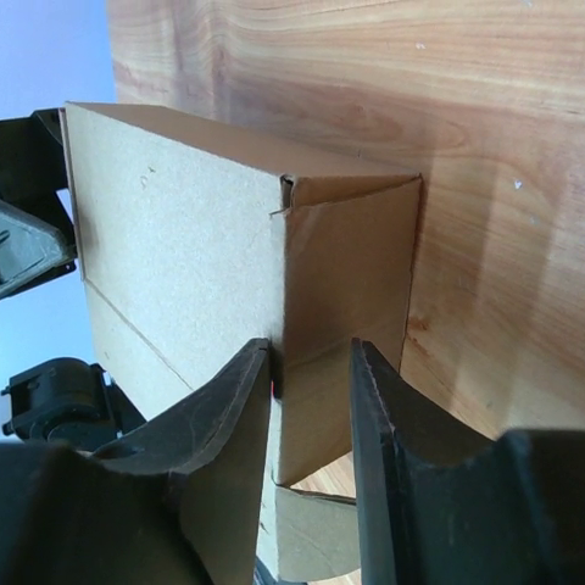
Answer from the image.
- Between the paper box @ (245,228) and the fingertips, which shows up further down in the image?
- In the image, the fingertips appear further down.
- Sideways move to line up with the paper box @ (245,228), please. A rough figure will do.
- 11 mm left to line up with the paper box @ (245,228).
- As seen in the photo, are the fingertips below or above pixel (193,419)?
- In the photo, the fingertips are above pixel (193,419).
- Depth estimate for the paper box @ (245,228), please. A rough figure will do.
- About 140 mm.
